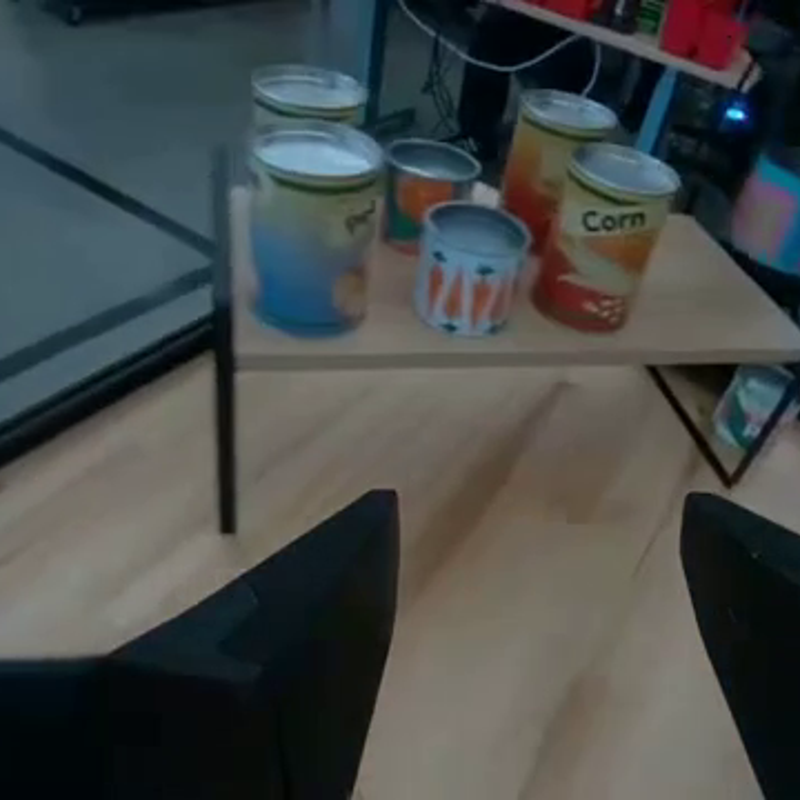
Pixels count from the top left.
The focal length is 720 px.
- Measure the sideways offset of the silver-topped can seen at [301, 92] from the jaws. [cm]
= 12.2 to the left
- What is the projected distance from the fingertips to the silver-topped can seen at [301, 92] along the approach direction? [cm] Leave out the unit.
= 36.6
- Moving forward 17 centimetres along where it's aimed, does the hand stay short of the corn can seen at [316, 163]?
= yes
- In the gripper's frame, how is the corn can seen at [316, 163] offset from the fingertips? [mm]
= 96 to the left, 48 up, 280 forward
